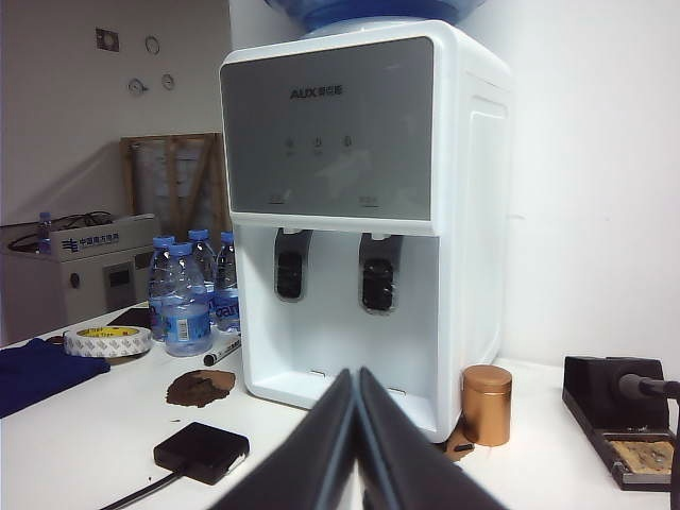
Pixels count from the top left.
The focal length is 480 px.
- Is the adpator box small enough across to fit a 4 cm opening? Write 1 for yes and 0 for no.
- 0
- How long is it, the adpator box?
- Approx. 7.4 cm
